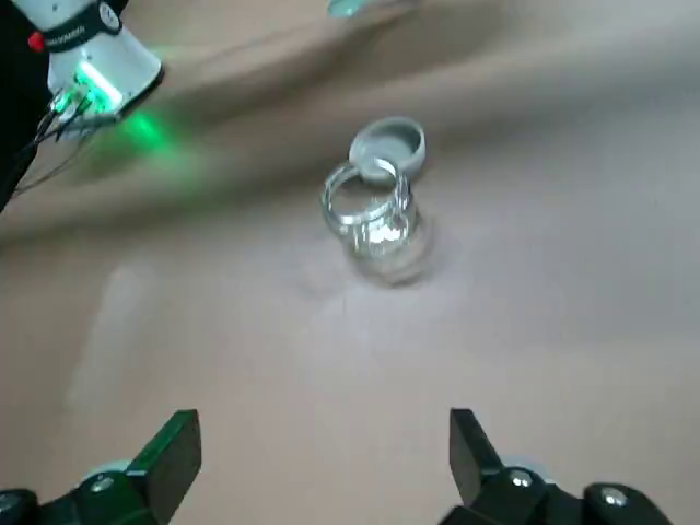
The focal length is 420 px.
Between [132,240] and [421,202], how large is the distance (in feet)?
1.26

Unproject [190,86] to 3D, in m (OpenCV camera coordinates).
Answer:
(-0.279, -0.309, 0.732)

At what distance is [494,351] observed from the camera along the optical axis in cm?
32.7

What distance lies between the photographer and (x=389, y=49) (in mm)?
589

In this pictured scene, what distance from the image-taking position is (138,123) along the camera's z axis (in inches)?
28.66

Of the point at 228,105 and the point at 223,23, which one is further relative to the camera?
the point at 223,23

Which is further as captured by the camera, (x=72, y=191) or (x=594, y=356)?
(x=72, y=191)

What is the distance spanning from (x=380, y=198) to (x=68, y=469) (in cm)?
40.3

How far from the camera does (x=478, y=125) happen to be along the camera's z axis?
1.505 ft

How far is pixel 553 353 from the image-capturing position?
0.31m

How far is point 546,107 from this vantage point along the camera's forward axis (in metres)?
0.44

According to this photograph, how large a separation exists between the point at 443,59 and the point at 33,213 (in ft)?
2.23

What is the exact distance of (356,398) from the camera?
1.130 ft

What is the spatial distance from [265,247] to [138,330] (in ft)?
0.55

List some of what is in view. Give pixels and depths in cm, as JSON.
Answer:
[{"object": "bottle", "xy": [372, 225], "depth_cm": 38.4}]

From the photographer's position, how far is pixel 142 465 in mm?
107

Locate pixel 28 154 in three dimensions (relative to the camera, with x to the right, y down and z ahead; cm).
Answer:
(-60.2, -20.5, 78.4)

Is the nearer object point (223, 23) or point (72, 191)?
point (72, 191)
